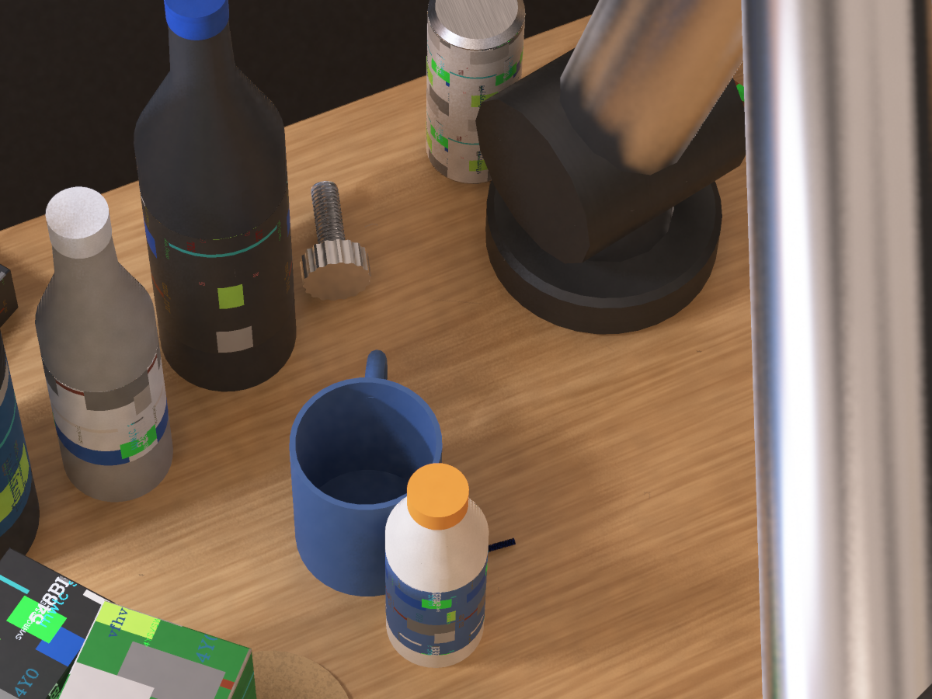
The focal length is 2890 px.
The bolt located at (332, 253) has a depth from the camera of 1.60 m.
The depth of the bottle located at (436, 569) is 1.42 m.
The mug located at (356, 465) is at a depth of 1.56 m.
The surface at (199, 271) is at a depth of 1.49 m.
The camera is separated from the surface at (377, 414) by 1.51 m.
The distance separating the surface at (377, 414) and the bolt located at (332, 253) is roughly 0.12 m.
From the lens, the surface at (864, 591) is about 1.10 m away.
